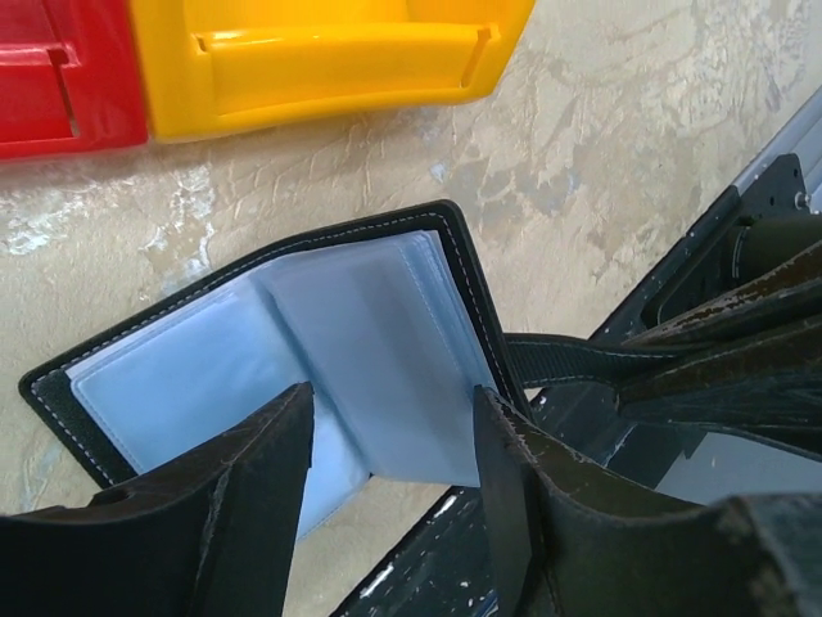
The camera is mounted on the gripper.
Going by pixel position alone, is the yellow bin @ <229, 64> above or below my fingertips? Above.
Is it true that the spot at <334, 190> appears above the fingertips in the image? Yes.
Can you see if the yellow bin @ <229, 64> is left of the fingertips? Yes.
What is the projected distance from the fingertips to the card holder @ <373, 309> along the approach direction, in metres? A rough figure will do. 0.02 metres.
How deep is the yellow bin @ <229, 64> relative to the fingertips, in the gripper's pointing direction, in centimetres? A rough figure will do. 5 centimetres.
